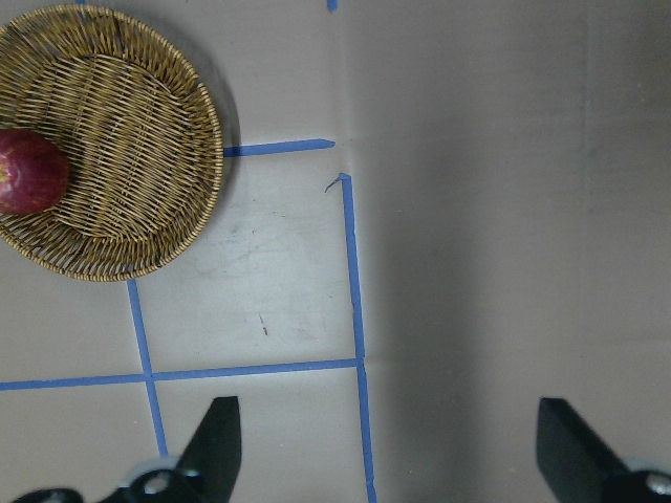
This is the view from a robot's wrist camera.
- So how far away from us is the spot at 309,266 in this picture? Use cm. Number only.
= 51.4
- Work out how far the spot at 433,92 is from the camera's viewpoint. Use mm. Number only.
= 468
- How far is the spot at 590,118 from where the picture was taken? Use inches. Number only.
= 18.6
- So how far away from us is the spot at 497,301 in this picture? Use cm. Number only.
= 52.1
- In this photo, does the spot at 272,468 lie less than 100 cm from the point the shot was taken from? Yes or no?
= Yes.
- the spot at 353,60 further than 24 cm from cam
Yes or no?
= Yes.
